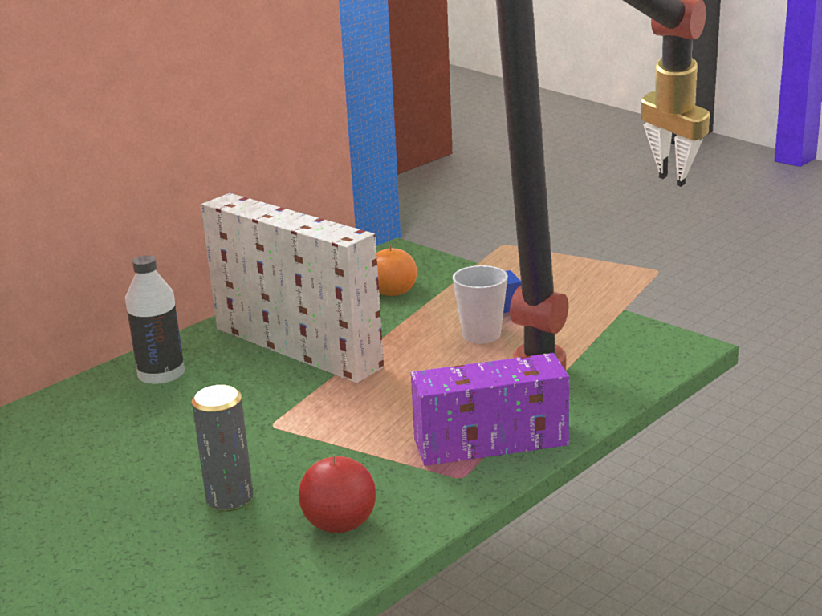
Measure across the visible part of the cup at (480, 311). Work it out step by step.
Real span ≈ 11.0 cm
Edges: (480, 265), (480, 342)
Span in the image = 342 - 265 = 77 px
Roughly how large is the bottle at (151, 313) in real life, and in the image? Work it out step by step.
Real span ≈ 17.2 cm
Edges: (142, 255), (162, 381)
Span in the image = √((162 - 142)² + (381 - 255)²) = 128 px
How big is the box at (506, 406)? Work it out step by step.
Real span ≈ 18.1 cm
Edges: (413, 419), (568, 398)
Span in the image = √((568 - 413)² + (419 - 398)²) = 156 px
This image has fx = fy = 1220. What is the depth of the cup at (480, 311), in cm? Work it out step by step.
Depth = focal length × real span / span in the image = 1220 × 11.0 / 77 = 174.3 cm
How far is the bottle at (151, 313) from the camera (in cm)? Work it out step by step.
Depth = focal length × real span / span in the image = 1220 × 17.2 / 128 = 163.9 cm
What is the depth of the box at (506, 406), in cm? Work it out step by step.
Depth = focal length × real span / span in the image = 1220 × 18.1 / 156 = 141.6 cm
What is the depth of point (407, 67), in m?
4.331
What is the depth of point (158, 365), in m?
1.610
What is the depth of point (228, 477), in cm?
132.0
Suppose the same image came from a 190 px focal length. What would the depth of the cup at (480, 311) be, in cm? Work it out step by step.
Depth = focal length × real span / span in the image = 190 × 11.0 / 77 = 27.1 cm
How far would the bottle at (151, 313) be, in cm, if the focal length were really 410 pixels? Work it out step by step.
Depth = focal length × real span / span in the image = 410 × 17.2 / 128 = 55.1 cm
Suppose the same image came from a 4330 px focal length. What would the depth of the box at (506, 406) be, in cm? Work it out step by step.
Depth = focal length × real span / span in the image = 4330 × 18.1 / 156 = 502.4 cm
